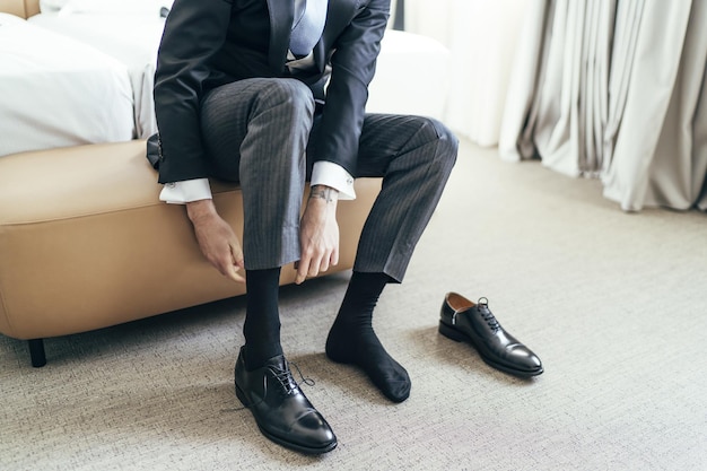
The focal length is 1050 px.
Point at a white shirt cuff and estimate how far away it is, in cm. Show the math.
Pixel: (185, 191)
Edge pixels: (159, 195), (210, 188)
Size in pixels = √((210 − 159)² + (195 − 188)²) = 51 px
Actual size ≈ 9.4 cm
Distance from the camera = focal length × actual size ÷ size in pixels = 1050 × 9.4 ÷ 51 = 193.5 cm
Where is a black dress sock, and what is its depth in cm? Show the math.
Pixel: (364, 338)
Edge pixels: (351, 276), (391, 400)
Size in pixels = √((391 − 351)² + (400 − 276)²) = 130 px
Actual size ≈ 24.9 cm
Distance from the camera = focal length × actual size ÷ size in pixels = 1050 × 24.9 ÷ 130 = 201.1 cm
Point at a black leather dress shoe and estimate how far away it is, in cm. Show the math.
Pixel: (282, 407)
Edge pixels: (238, 355), (325, 452)
Size in pixels = √((325 − 238)² + (452 − 355)²) = 130 px
Actual size ≈ 22.9 cm
Distance from the camera = focal length × actual size ÷ size in pixels = 1050 × 22.9 ÷ 130 = 185.0 cm
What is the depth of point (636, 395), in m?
1.994
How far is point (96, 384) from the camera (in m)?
1.958
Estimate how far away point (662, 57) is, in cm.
277.4
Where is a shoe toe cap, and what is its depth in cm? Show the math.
Pixel: (313, 430)
Edge pixels: (296, 421), (334, 443)
Size in pixels = √((334 − 296)² + (443 − 421)²) = 44 px
Actual size ≈ 7.6 cm
Distance from the camera = focal length × actual size ÷ size in pixels = 1050 × 7.6 ÷ 44 = 181.4 cm
